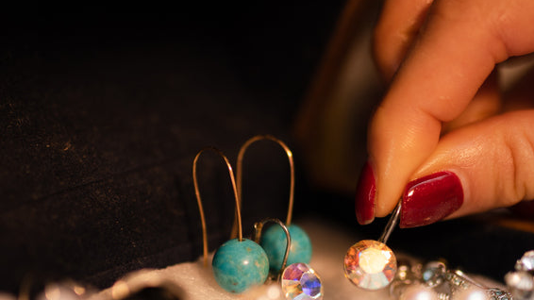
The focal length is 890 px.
The longest side of the earring seen at 232,253 is approximately 3.0 centimeters.
From the image, the width of the earring seen at 232,253 is estimated at 1.1 centimeters.
The breadth of the gold wire hook seen at 202,206 is about 1.0 centimeters.
The span of the gold wire hook seen at 202,206 along its longest direction is 2.6 centimeters.
